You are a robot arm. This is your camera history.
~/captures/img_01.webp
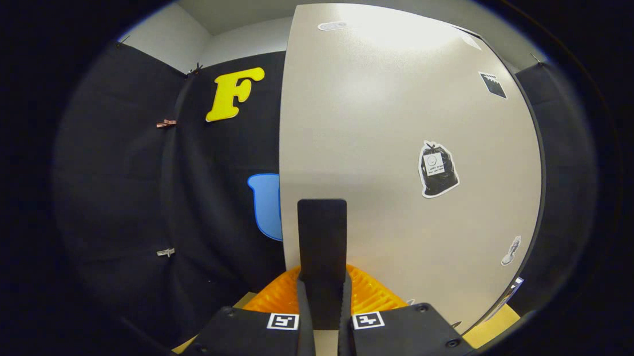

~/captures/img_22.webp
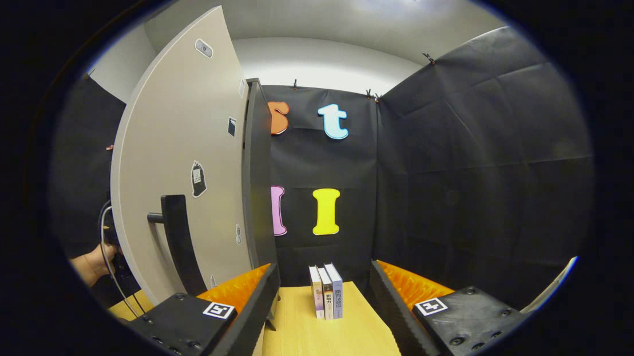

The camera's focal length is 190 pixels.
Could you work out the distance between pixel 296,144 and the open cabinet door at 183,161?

874 millimeters

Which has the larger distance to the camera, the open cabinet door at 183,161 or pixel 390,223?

pixel 390,223

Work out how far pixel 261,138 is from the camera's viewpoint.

565 millimeters

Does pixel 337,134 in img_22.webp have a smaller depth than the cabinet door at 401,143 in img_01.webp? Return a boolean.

false

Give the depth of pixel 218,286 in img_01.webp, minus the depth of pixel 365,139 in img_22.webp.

-479 millimeters

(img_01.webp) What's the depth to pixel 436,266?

134 millimeters

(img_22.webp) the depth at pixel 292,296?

711 millimeters

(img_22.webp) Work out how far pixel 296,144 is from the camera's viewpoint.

1023 millimeters

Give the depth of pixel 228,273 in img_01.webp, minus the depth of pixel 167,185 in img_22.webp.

507 millimeters

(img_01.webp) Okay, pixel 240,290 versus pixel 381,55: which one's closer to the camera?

pixel 381,55

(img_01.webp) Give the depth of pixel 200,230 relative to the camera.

633 millimeters

